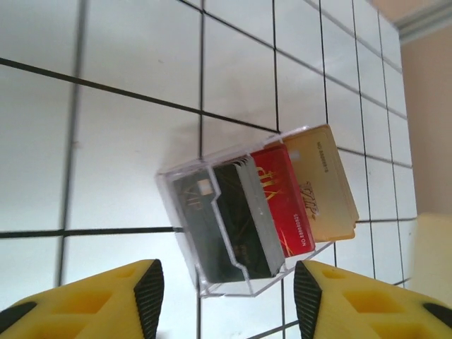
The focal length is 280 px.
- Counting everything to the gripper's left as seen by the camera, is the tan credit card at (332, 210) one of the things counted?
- no
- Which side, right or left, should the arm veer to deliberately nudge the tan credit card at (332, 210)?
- right
